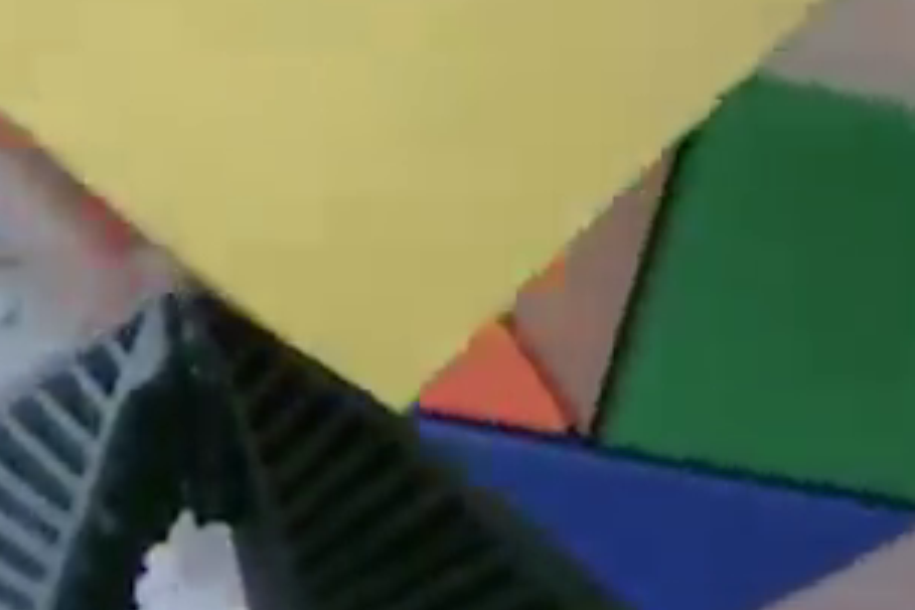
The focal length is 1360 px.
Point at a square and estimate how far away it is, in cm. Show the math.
Position in the image: (856, 252)
Edges: (795, 479), (896, 106)
Apparent size = sqrt((896 - 795)^2 + (479 - 106)^2) = 386 px
Physical size: about 3.8 cm
Distance from the camera = focal length * physical size / apparent size = 1360 * 3.8 / 386 = 13.4 cm
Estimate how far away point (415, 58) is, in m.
0.118
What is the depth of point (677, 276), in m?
0.129
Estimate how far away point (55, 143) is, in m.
0.121
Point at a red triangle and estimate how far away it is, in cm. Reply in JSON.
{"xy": [493, 385], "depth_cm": 13.4}
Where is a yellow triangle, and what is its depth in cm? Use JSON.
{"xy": [357, 70], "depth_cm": 11.8}
